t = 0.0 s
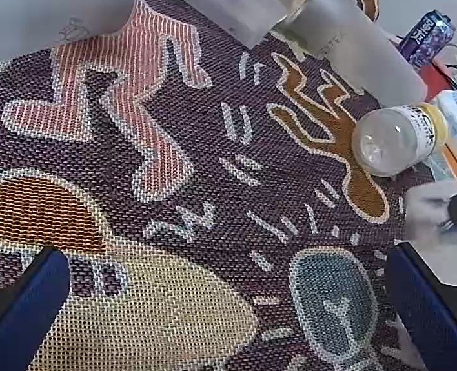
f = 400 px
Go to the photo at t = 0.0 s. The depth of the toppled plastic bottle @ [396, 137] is 335 mm.
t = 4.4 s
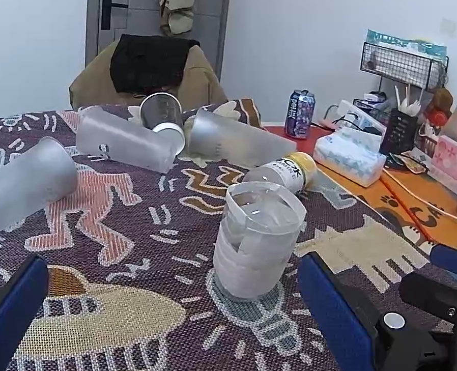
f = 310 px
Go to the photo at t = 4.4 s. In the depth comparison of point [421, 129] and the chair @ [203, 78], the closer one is point [421, 129].
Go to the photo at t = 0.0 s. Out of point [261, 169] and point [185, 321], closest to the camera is point [185, 321].
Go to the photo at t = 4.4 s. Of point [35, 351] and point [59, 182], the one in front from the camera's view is point [35, 351].
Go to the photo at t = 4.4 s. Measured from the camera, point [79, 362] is 202 mm away.
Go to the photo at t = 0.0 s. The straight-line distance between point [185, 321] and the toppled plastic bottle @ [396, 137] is 245 mm.
